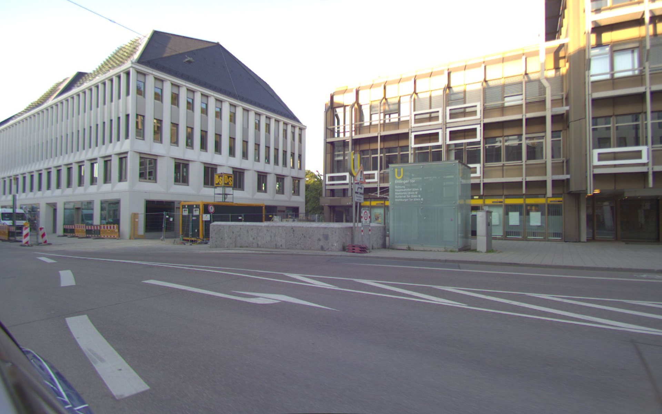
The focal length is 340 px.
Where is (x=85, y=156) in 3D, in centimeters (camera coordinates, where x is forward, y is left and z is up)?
(3050, 2134, 427)

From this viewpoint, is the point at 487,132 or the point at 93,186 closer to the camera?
the point at 487,132

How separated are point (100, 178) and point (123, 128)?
5.17m

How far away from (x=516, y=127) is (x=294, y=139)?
84.3ft

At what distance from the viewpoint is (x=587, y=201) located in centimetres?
2168

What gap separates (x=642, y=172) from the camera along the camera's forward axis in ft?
59.6

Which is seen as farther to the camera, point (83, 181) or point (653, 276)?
point (83, 181)

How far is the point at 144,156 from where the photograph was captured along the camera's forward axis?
27.1 metres

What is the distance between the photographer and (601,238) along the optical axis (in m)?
24.4

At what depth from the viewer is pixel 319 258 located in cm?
1256

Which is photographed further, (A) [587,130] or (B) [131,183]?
(B) [131,183]

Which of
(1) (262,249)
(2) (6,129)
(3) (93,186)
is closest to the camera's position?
(1) (262,249)

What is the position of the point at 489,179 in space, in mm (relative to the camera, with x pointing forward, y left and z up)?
(23210, -11001, 1709)

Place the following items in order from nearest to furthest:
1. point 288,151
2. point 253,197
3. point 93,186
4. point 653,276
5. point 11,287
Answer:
point 11,287, point 653,276, point 93,186, point 253,197, point 288,151

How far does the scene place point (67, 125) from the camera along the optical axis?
33553mm

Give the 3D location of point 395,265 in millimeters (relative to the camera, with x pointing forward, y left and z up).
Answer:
(10852, -2211, -1835)

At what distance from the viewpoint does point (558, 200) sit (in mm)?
22255

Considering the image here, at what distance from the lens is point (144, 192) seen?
2692 cm

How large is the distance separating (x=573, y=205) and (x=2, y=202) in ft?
201

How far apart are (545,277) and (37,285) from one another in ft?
39.3

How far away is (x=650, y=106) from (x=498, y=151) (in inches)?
439

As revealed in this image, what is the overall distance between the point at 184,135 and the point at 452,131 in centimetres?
2210

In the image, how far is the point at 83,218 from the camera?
35.7m
